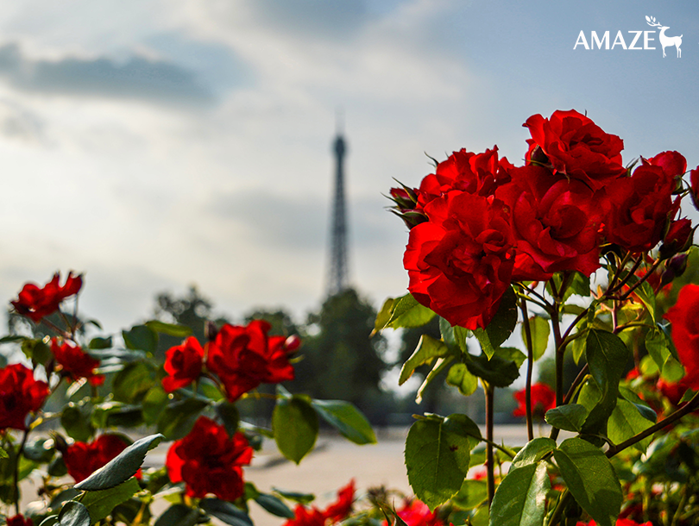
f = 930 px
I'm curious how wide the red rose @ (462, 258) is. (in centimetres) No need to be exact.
Roughly 7 cm
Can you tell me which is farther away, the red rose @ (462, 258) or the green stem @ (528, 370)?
The green stem
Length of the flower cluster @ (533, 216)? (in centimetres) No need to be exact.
Roughly 18 cm
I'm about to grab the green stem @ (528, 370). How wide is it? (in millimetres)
Roughly 3 mm
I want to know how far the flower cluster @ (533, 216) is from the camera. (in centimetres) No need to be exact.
Roughly 53 cm
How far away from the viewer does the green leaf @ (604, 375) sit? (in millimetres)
Roughly 563 mm
